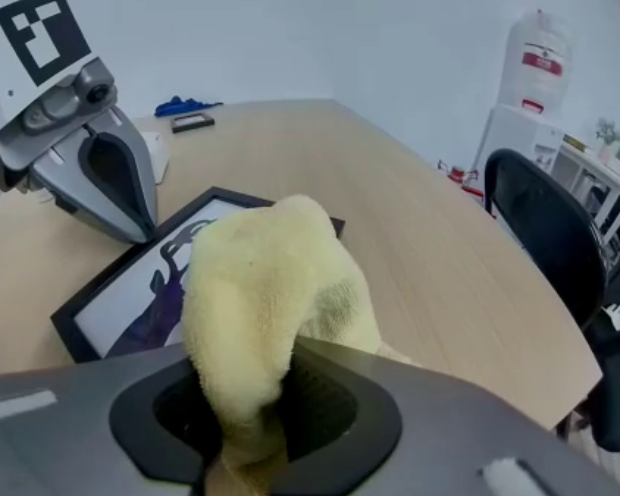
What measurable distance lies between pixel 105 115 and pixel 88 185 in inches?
2.54

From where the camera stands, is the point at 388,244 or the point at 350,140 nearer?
the point at 388,244

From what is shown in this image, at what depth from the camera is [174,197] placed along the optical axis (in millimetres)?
226

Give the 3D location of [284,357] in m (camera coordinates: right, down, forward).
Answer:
(-0.009, 0.043, 0.082)

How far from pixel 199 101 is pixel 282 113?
16.05 inches

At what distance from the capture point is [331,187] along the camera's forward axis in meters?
0.254

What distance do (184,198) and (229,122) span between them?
0.381 meters

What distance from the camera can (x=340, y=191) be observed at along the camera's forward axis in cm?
24.7

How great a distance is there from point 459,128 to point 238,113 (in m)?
1.027

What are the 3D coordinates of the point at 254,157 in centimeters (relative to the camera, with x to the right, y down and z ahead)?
(-8.1, -13.9, 31.4)

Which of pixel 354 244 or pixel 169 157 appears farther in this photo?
pixel 169 157

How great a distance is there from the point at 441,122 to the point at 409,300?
43.80 inches

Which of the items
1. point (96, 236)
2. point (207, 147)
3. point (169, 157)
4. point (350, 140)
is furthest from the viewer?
point (350, 140)

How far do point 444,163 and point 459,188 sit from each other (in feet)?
3.123

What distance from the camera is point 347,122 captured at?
0.487 meters

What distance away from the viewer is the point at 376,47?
660 mm

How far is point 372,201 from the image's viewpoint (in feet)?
0.773

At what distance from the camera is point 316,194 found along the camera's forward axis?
0.241 meters

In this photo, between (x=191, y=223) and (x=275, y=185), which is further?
(x=275, y=185)

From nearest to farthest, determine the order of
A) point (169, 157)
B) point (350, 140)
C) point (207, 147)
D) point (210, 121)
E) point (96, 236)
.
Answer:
1. point (96, 236)
2. point (169, 157)
3. point (207, 147)
4. point (350, 140)
5. point (210, 121)

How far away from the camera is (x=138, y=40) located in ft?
1.475

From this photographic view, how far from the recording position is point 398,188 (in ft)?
0.857

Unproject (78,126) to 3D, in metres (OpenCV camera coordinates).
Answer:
(-0.160, -0.085, 0.090)
